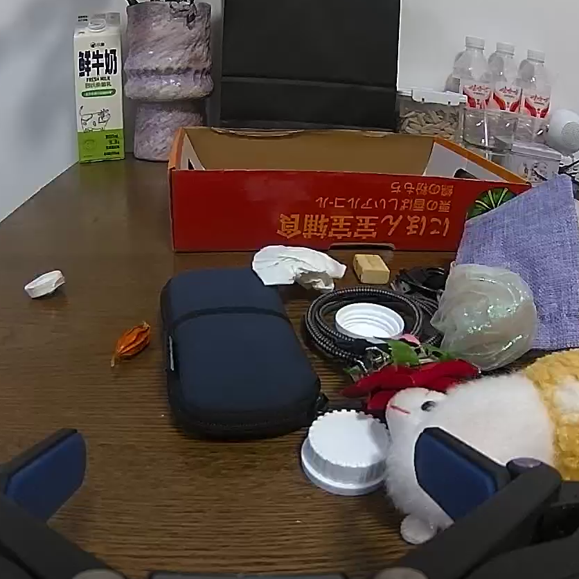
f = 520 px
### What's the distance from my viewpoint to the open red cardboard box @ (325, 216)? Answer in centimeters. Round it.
42 cm

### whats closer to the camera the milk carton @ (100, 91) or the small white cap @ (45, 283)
the small white cap

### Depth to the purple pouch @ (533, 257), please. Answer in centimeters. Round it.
31 cm

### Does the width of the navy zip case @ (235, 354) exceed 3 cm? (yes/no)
yes

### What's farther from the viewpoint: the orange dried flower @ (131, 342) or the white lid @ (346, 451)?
the orange dried flower

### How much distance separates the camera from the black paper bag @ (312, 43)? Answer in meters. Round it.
0.67 m

